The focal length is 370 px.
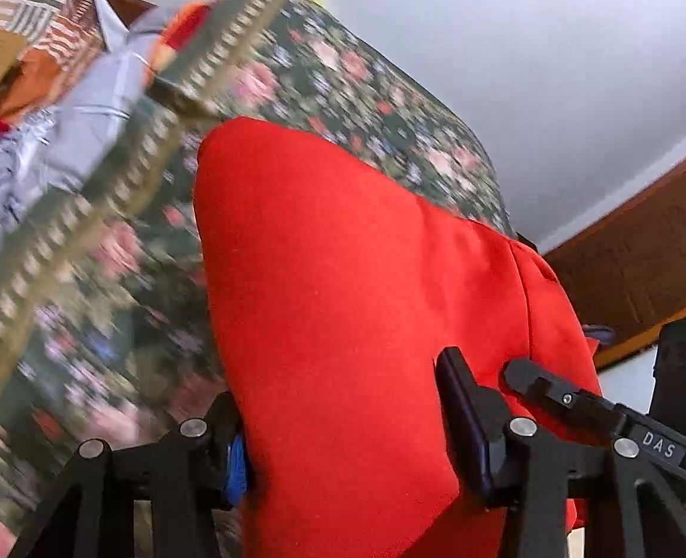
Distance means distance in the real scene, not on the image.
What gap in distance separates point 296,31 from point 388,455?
0.44 metres

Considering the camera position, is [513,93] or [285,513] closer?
[285,513]

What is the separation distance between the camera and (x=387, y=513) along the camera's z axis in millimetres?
70

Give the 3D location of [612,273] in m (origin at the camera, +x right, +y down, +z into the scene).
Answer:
(1.514, -0.017, 1.641)

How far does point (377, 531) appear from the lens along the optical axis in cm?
6.8

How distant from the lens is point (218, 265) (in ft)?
0.36

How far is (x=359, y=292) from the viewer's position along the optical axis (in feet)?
0.34

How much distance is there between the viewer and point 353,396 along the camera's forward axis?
85 mm

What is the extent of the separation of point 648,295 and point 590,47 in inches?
49.83

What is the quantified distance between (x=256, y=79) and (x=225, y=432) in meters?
0.33

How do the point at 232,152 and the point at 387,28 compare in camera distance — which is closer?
the point at 232,152

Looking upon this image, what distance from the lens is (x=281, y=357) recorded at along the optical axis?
9.1cm

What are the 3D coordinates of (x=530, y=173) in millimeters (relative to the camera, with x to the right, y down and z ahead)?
(964, -539, 1646)

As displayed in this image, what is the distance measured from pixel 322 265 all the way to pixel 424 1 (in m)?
1.25

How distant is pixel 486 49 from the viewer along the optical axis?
107.3 centimetres

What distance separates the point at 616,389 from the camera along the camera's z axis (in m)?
1.04

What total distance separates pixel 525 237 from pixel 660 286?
38.01 inches

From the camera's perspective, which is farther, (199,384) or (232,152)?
(199,384)

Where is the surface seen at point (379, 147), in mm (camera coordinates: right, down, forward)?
(48, -174, 459)

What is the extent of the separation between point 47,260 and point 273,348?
0.758 feet

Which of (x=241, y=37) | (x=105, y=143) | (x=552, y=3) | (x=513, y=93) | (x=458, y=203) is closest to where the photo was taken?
(x=105, y=143)

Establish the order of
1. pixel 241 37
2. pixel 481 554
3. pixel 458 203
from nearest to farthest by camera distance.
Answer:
1. pixel 481 554
2. pixel 241 37
3. pixel 458 203

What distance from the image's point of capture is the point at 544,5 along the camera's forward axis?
0.87m
